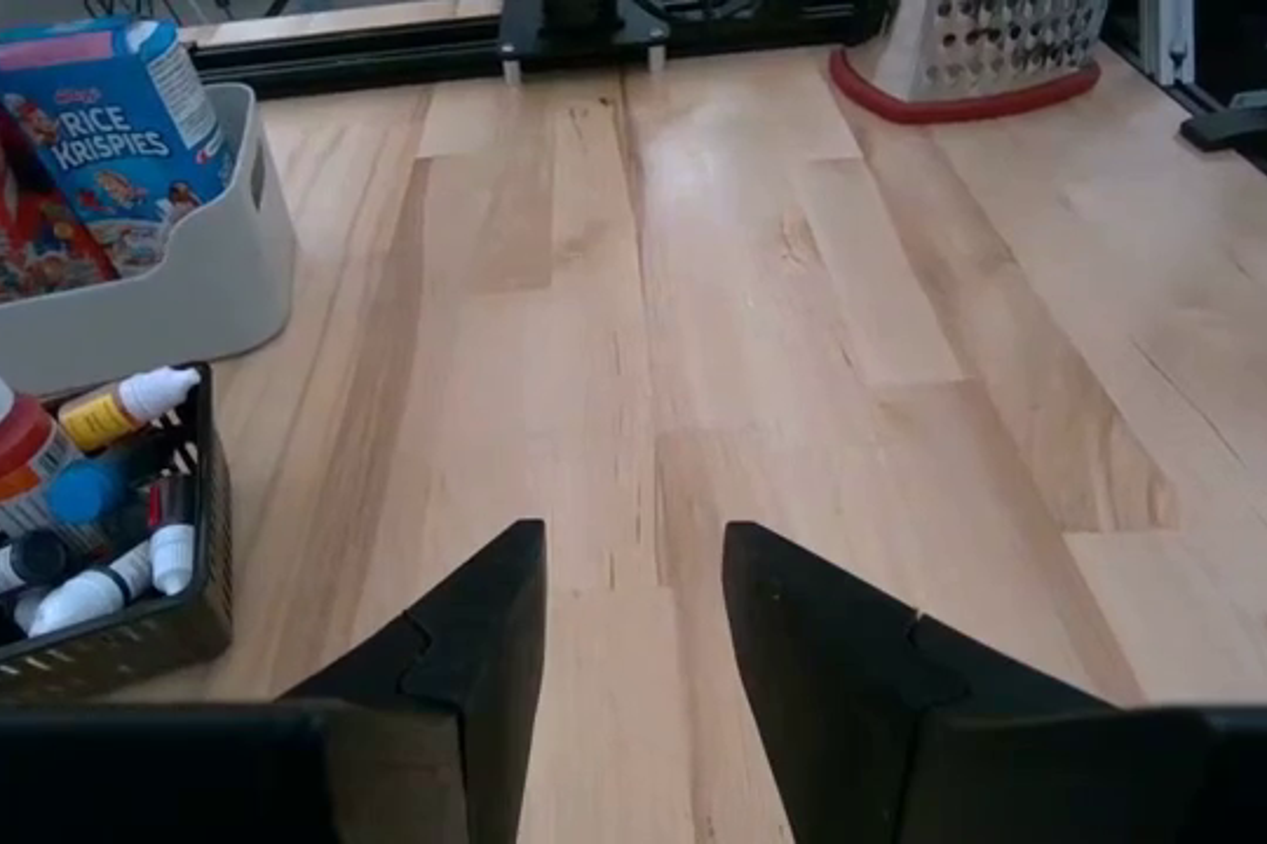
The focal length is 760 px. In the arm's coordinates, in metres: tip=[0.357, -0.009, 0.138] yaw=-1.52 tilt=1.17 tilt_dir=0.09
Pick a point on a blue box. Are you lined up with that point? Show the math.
Blue box: at (106, 113)
Going straight down, the gripper lands: below the image
Error right in the image: about -0.219 m
Error up in the image: about 0.275 m
Image right, in the arm's axes = (cos(yaw), sin(yaw)) = (cos(-1.52), sin(-1.52)) = (0.051, -0.999)
Image up, in the arm's axes = (-sin(yaw), cos(yaw)) = (0.999, 0.051)
Move = error right * image right + error up * image up = -0.219 * (0.051, -0.999) + 0.275 * (0.999, 0.051) = (0.264, 0.233) m
Target = tip + move = (0.357, -0.009) + (0.264, 0.233) = (0.621, 0.224) m
Distance to move = sqrt(0.264^2 + 0.233^2) = 0.352 m
Lined up (within 0.02 m)? 0.352 >= 0.02, so no
